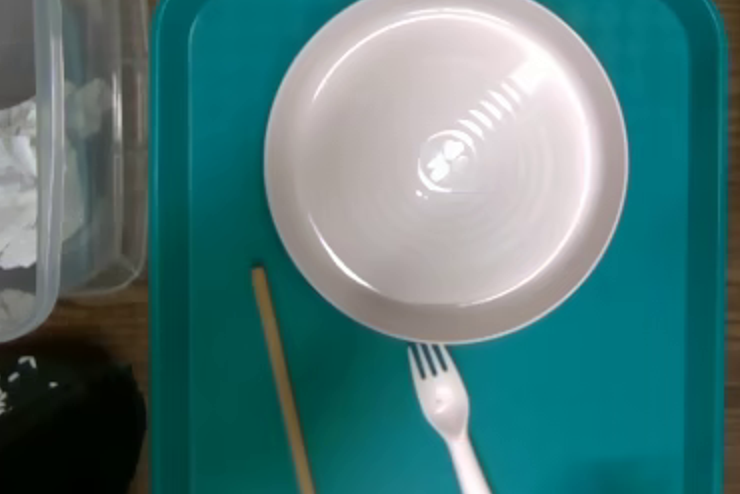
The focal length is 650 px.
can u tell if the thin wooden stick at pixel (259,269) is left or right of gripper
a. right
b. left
b
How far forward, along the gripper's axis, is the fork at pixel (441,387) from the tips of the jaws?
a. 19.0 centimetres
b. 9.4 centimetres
a
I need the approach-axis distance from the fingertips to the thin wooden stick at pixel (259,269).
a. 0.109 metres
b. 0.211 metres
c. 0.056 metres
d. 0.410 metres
b
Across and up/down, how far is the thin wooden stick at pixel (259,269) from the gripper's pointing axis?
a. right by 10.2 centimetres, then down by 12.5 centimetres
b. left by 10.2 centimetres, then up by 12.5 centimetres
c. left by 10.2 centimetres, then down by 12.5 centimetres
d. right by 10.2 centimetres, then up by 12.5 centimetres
c
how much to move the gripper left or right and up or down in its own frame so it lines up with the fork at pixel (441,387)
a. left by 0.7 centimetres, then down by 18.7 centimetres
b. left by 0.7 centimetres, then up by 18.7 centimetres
a
